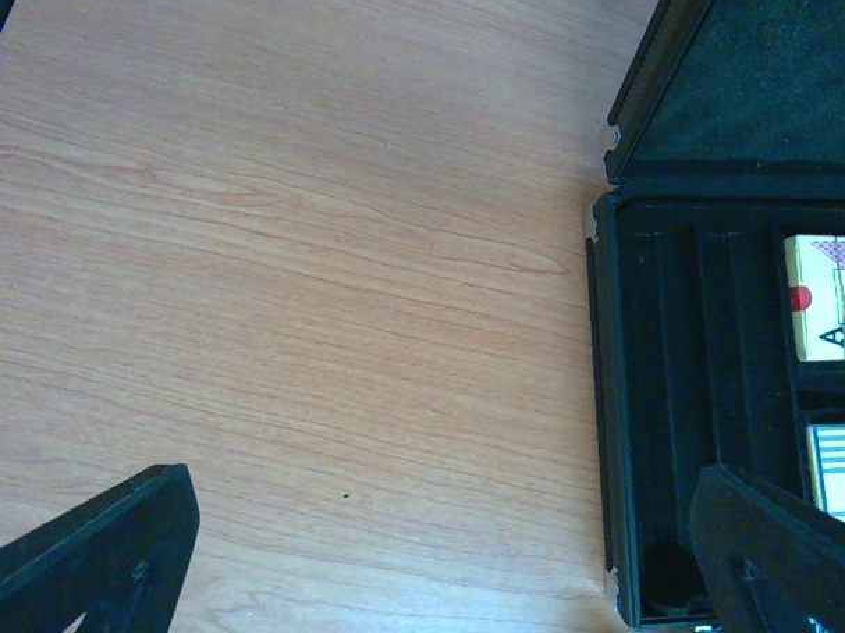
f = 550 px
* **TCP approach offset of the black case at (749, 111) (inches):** 7.1
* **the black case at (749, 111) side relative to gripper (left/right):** right
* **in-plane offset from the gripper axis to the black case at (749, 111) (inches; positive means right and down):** 5.3, -1.9
